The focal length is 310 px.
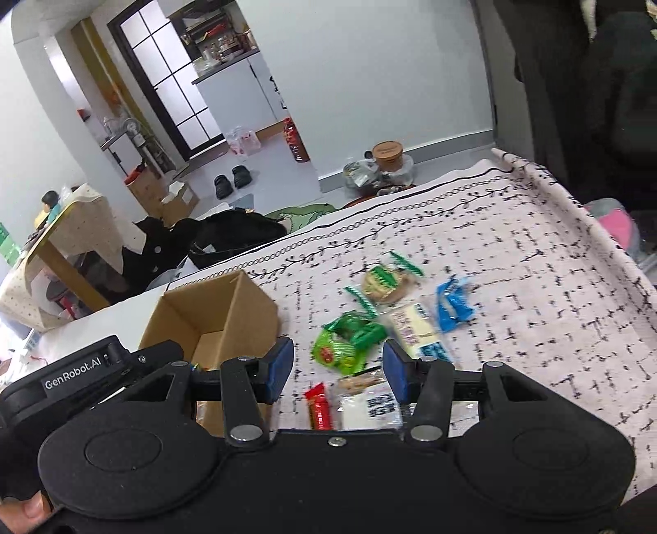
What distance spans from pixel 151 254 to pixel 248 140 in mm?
1260

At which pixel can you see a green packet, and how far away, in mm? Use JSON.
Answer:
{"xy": [345, 347], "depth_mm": 305}

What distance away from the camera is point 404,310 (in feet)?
1.019

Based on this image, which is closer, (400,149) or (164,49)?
(400,149)

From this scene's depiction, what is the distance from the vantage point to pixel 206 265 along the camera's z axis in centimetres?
106.5

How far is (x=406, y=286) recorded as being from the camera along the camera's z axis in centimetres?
34.5

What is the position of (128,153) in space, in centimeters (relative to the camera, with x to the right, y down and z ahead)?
(-190.8, -106.4, 216.0)

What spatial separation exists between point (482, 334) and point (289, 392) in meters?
0.214

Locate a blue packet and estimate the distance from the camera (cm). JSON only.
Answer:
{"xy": [451, 305], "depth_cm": 28.6}

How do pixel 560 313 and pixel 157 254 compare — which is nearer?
pixel 560 313

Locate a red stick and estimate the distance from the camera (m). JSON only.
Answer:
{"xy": [320, 405], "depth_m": 0.278}

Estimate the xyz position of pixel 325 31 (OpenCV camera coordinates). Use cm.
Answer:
(-4.9, -93.9, 93.5)

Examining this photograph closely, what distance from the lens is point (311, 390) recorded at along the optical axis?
29.7 cm

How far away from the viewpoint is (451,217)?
39.3cm

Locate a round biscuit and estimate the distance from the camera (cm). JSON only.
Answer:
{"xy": [385, 281], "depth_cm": 34.5}

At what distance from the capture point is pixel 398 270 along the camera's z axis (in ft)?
1.140

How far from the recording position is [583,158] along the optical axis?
26.1cm

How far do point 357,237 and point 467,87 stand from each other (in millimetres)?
1151

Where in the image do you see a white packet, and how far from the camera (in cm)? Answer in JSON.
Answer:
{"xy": [371, 405], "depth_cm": 25.5}

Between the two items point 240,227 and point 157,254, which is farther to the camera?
point 157,254

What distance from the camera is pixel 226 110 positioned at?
2.137 m

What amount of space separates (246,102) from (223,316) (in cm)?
228.9

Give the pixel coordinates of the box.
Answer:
[230,303]
